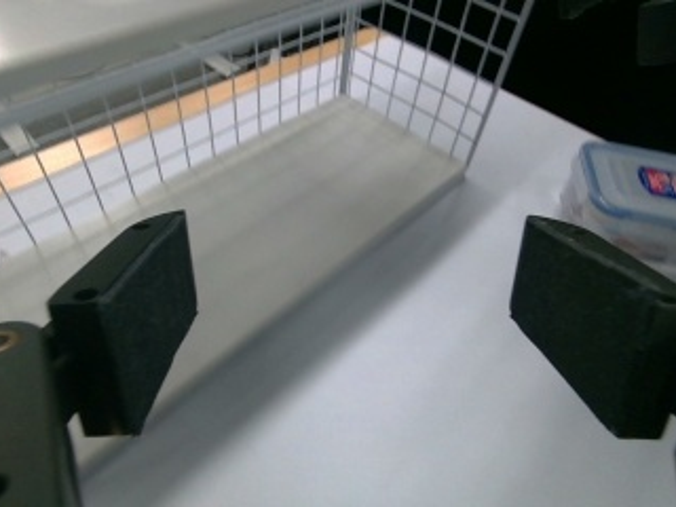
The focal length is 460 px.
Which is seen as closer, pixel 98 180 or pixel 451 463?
pixel 451 463

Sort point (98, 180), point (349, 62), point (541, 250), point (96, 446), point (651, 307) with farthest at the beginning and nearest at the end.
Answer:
point (349, 62) > point (98, 180) > point (96, 446) > point (541, 250) > point (651, 307)

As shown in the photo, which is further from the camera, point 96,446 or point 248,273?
point 248,273

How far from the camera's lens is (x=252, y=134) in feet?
1.383

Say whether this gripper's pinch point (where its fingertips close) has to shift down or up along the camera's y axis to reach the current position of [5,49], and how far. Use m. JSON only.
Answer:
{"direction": "up", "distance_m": 0.052}

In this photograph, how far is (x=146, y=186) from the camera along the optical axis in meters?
0.362

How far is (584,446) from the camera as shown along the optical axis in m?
0.272

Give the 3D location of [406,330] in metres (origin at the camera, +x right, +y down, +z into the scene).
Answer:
(0.046, 0.052, 0.311)

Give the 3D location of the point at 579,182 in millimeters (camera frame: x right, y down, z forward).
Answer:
(195, -57, 375)

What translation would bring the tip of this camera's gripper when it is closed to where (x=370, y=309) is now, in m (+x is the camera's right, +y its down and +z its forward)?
(0.016, 0.037, 0.206)

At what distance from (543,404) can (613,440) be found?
4.2 cm

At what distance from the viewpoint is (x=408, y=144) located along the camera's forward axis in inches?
16.68

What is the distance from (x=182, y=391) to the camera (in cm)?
25.6

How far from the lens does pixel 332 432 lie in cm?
26.0

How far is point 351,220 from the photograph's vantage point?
351 mm

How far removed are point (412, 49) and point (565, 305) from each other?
55.4cm

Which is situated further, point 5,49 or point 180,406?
point 180,406

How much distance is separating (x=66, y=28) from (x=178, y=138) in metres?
0.308

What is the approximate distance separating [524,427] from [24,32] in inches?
11.72

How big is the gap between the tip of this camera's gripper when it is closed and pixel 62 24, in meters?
0.104

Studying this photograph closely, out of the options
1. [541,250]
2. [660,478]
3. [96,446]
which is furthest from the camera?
[660,478]

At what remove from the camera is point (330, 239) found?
0.336m

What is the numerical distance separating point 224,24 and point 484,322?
0.255 metres

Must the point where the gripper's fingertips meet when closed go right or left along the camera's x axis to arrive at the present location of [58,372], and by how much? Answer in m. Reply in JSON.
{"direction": "left", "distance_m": 0.048}

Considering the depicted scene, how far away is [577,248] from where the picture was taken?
88 mm

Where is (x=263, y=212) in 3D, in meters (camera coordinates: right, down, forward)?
(-0.057, -0.031, 0.347)

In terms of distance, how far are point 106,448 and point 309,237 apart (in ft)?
0.598
